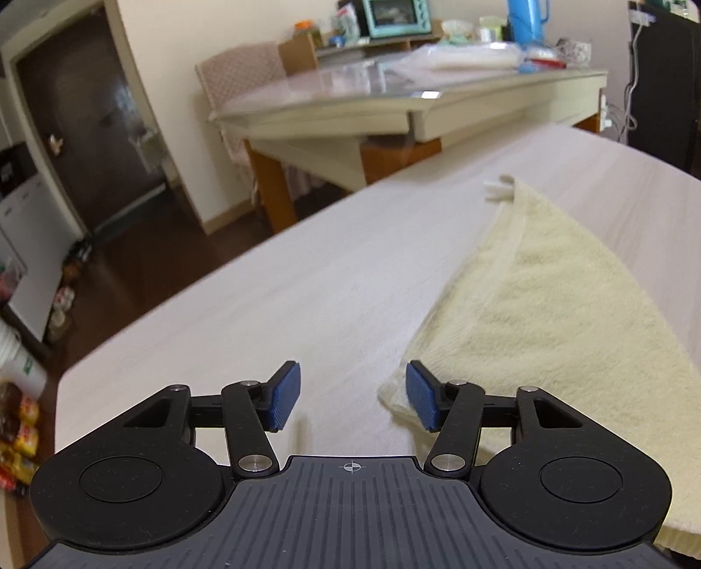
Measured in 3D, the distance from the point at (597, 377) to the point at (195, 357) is 263 mm.
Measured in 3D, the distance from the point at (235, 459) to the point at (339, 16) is 1926 mm.
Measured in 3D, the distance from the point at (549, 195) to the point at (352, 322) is 238 mm.
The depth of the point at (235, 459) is 61 mm.
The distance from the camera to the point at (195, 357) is 218 mm.
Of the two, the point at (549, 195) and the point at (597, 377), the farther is the point at (549, 195).
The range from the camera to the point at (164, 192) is 2451 mm.
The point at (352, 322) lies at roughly 214 mm from the camera.
